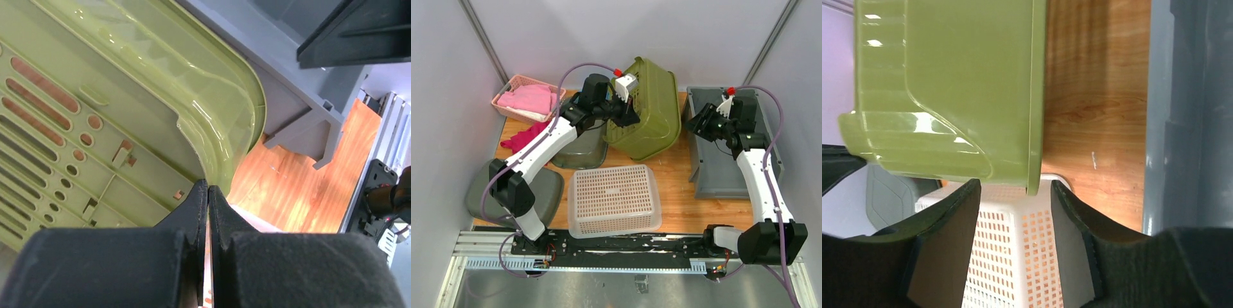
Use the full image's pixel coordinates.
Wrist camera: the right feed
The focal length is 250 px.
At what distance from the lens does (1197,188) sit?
290 millimetres

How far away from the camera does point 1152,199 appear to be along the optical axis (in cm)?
17.3

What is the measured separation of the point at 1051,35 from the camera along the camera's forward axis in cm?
42.3

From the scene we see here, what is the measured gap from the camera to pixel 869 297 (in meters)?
0.051

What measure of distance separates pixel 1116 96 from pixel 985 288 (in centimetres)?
34.8

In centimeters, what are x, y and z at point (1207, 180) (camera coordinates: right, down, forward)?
(21.2, 3.3, 28.8)

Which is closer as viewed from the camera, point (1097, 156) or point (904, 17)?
point (904, 17)

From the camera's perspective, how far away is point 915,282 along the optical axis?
0.065 m

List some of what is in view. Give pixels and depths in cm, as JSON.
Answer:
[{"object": "desk", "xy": [1098, 96], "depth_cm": 37.2}]

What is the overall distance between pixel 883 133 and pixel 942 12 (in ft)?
0.351

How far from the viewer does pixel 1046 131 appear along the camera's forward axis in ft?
1.416

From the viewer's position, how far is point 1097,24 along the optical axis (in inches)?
14.64

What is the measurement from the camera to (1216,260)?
3.2 cm

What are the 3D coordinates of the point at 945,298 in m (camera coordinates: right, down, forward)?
(-0.028, 0.052, 0.088)

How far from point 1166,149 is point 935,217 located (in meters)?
0.148

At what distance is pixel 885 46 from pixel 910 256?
7.49 inches

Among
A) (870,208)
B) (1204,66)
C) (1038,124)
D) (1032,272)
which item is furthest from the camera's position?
(870,208)

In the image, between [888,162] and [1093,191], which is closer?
[888,162]
